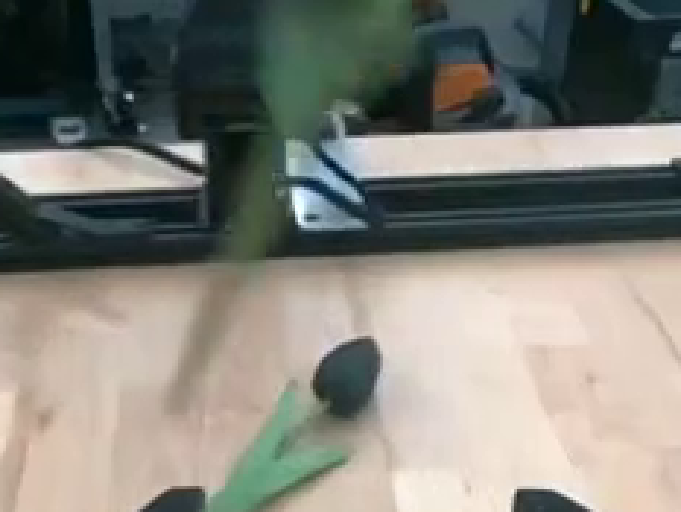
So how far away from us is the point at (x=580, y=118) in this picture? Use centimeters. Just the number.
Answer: 238.9
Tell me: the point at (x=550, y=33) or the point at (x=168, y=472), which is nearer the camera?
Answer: point at (x=168, y=472)
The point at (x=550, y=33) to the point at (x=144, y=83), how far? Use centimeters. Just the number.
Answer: 125.2
